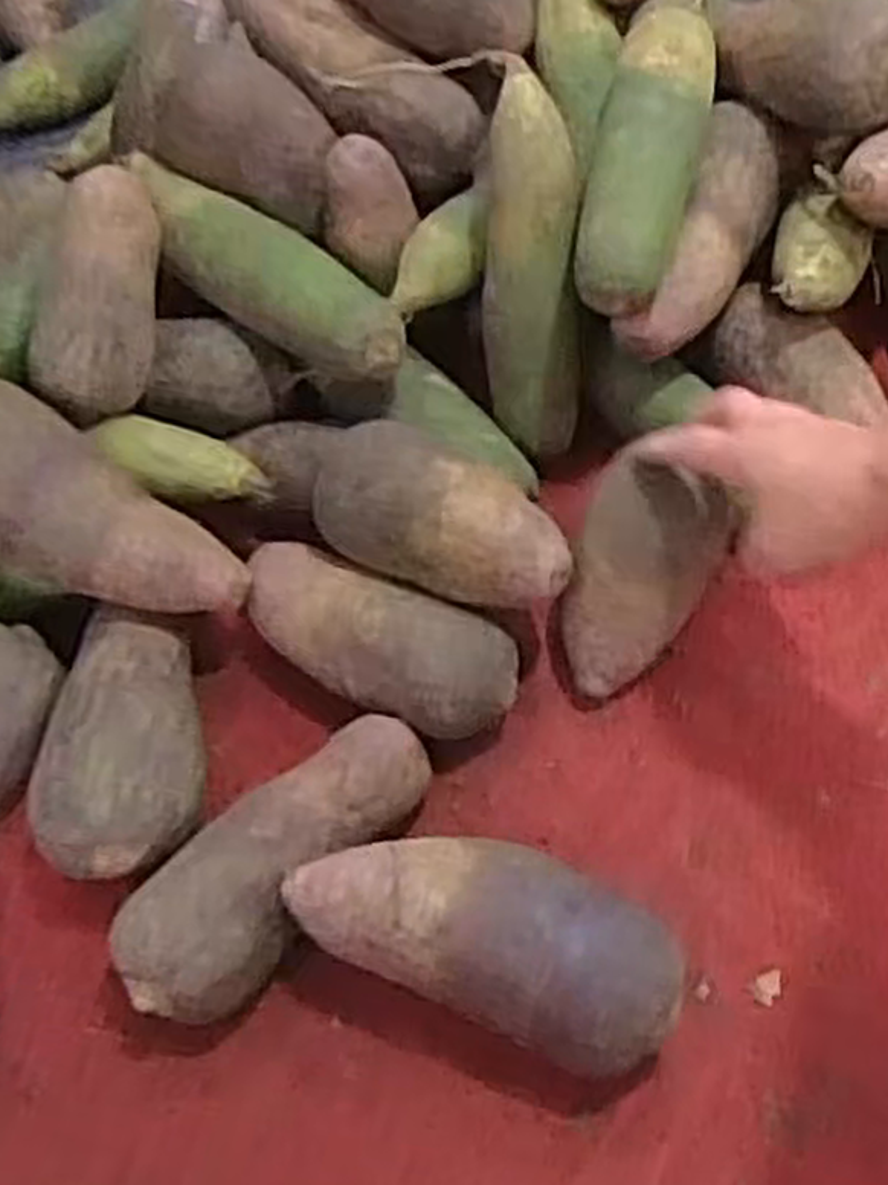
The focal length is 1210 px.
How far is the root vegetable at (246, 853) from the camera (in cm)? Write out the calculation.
Edges: (410, 729), (133, 1008)
Real span ≈ 18.4 cm
Span in the image = √((410 - 133)² + (1008 - 729)²) = 393 px
Distance = focal length × real span / span in the image = 1210 × 18.4 / 393 = 56.7 cm
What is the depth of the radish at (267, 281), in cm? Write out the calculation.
Edges: (130, 167), (406, 341)
Real span ≈ 18.0 cm
Span in the image = √((406 - 130)² + (341 - 167)²) = 326 px
Distance = focal length × real span / span in the image = 1210 × 18.0 / 326 = 66.8 cm
